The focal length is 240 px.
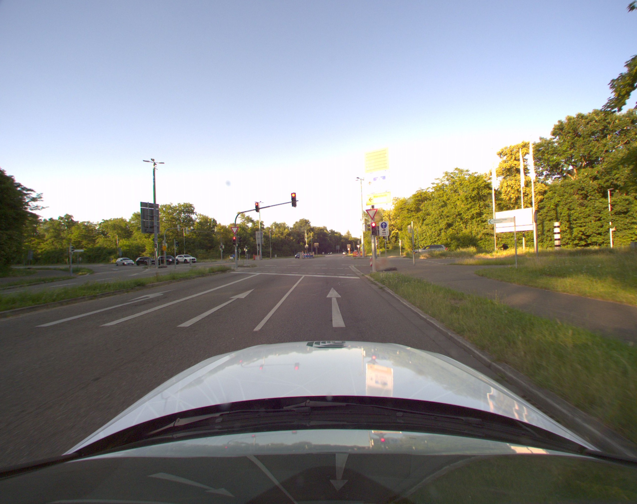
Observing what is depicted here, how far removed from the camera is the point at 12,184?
2937 cm

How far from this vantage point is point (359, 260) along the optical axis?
2757 centimetres

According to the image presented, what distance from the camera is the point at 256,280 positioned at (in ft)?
41.2

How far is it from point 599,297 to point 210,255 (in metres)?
78.7

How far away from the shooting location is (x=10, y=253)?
26570mm

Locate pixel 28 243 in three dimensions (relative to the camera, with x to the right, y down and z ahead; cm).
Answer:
(-3958, -101, 3204)

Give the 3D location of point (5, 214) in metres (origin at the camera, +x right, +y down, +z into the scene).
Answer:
(-33.14, -3.67, 24.85)

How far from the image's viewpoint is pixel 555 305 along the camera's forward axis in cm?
549

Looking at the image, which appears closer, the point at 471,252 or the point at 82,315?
the point at 82,315

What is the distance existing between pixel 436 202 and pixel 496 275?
44.2 m

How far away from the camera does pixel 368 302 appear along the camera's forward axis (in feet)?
22.7

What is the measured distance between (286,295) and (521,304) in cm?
646

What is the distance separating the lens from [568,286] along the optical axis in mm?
6858

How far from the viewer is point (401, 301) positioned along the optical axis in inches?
272

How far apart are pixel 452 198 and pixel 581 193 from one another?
23988mm

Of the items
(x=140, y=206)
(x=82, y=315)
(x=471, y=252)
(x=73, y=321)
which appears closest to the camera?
(x=73, y=321)

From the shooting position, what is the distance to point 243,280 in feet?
41.3

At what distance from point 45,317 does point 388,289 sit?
9560 mm

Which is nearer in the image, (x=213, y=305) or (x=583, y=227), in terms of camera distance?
(x=213, y=305)

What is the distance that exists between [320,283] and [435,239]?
43741mm

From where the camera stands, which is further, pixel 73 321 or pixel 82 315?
pixel 82 315

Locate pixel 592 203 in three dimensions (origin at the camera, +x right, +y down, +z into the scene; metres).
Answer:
(39.49, -6.79, 34.98)

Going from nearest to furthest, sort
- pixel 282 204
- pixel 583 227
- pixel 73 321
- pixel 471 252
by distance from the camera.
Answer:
pixel 73 321 → pixel 282 204 → pixel 471 252 → pixel 583 227
